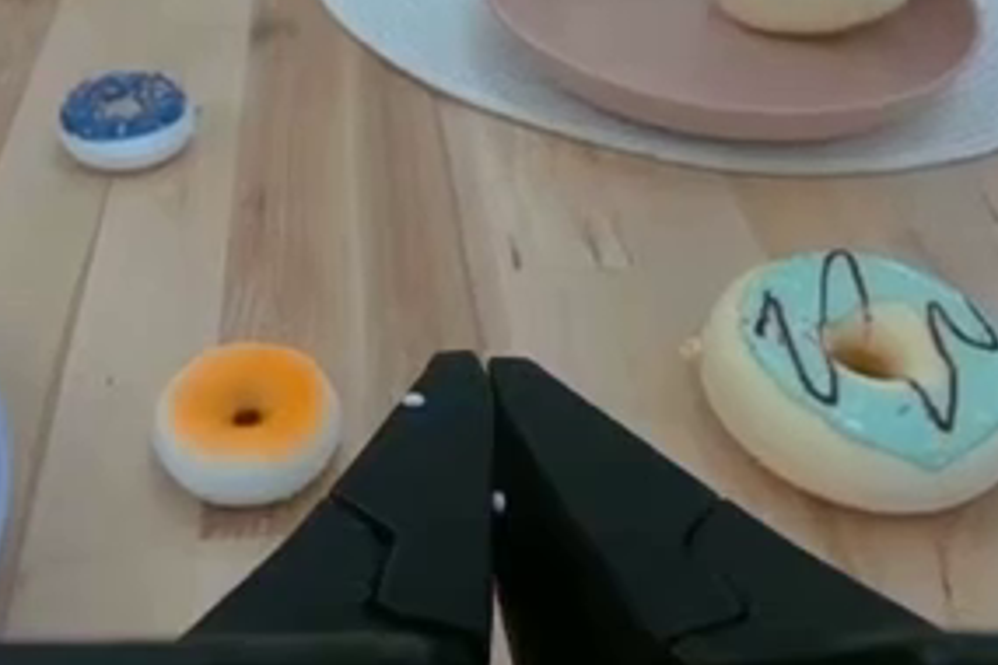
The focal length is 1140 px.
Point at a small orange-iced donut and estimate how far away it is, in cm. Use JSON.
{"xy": [250, 404], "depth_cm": 30.2}
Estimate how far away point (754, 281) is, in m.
0.32
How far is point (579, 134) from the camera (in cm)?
42.3
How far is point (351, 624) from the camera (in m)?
0.06
